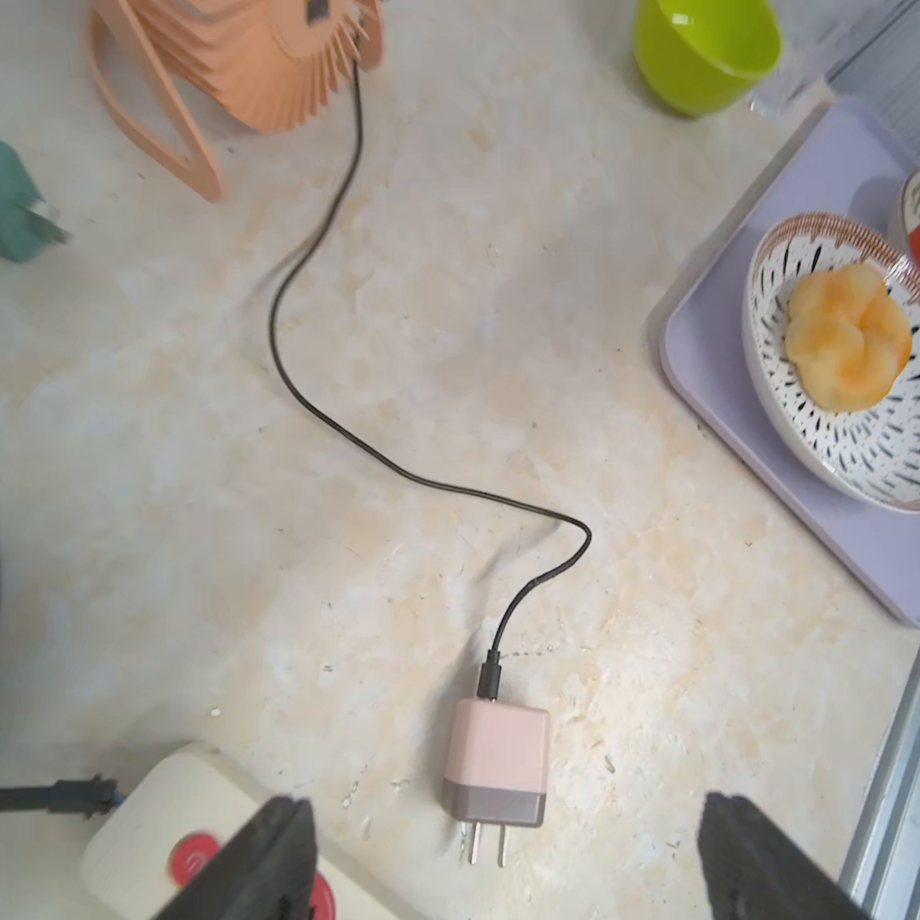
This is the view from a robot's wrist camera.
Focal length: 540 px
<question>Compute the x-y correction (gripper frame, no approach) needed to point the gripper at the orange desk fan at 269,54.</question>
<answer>90 mm to the left and 142 mm up</answer>
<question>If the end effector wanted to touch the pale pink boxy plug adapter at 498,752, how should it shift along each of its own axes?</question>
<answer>4 mm to the right, 103 mm down and 96 mm forward</answer>
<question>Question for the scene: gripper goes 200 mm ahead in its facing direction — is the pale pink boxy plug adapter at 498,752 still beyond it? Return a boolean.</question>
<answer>False</answer>
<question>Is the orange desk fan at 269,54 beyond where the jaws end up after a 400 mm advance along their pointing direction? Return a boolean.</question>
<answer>False</answer>
